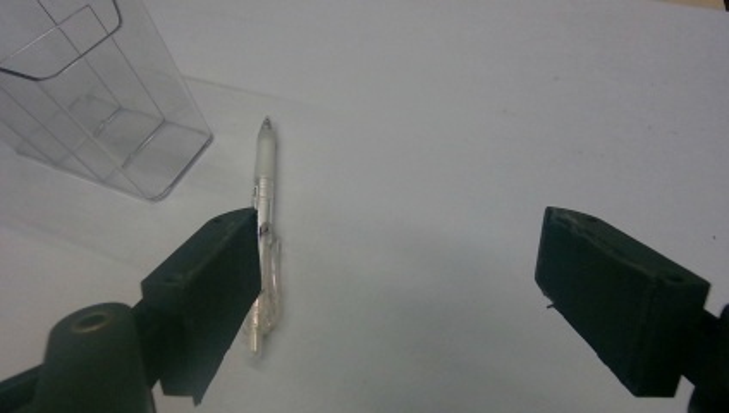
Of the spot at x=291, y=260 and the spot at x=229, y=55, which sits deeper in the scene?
The spot at x=229, y=55.
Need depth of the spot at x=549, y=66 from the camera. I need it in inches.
About 10.4 inches.
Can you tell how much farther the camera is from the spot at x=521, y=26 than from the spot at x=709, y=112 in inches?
About 2.3 inches.
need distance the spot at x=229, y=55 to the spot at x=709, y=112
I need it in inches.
About 13.1 inches.
